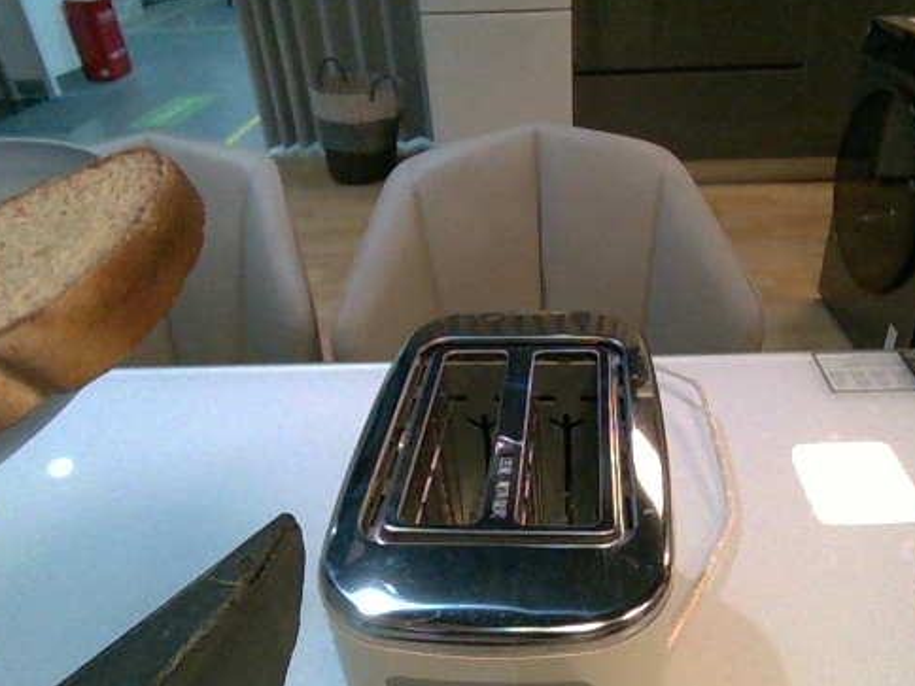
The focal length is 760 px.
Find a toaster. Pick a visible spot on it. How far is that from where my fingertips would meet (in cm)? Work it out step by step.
Where the fingertips would meet: at (609, 546), depth ~ 10.0 cm
Toaster: at (503, 541), depth ~ 31.1 cm
Ahead = object depth - fingertip depth = 31.1 - 10.0 = 21.1 cm
Right of the fingertips ~ -2.7 cm
Down from the fingertips ~ 4.5 cm
Distance = sqrt(ahead**2 + right**2 + down**2) = sqrt(21.1**2 + (-2.7)**2 + 4.5**2) = 21.7 cm
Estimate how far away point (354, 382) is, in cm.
77.1
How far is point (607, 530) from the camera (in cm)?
31.5
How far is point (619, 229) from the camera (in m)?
0.912
